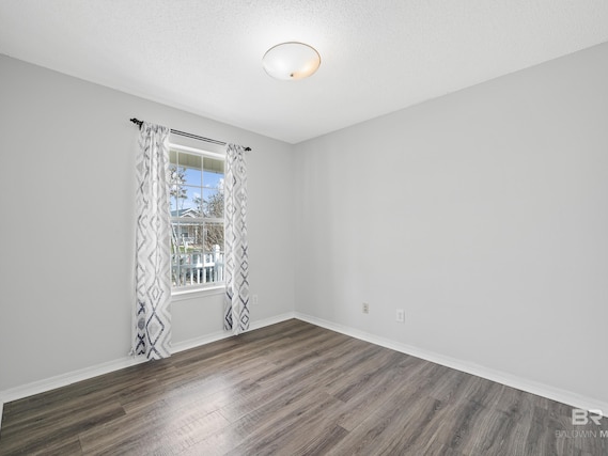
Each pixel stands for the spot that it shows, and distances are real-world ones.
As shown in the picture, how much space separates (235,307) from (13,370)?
74.9 inches

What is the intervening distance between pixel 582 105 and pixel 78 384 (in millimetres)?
4449

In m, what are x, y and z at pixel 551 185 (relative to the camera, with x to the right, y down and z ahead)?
(1.90, -0.33, 2.22)

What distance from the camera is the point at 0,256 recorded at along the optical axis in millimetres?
2095

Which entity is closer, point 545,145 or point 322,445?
point 322,445

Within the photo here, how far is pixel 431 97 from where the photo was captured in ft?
9.34

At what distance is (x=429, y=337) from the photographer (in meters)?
2.87

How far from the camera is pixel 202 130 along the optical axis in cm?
330

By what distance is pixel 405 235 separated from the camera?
121 inches

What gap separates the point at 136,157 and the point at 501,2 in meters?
3.05

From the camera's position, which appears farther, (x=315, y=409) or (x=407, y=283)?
(x=407, y=283)

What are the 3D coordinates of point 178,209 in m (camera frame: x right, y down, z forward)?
(-1.41, -0.20, 3.21)

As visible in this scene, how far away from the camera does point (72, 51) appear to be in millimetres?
2122

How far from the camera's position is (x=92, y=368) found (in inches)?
97.7

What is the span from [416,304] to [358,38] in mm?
2451

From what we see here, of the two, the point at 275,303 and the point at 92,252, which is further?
the point at 275,303

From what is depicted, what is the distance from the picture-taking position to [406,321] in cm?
304

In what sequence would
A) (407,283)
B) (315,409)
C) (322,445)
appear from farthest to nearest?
(407,283) > (315,409) > (322,445)

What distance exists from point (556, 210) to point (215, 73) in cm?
293

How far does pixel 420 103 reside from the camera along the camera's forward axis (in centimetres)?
296

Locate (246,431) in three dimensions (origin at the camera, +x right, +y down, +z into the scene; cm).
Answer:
(-37, 130, 182)

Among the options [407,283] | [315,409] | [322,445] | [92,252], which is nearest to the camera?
[322,445]

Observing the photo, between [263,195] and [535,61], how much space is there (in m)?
3.02
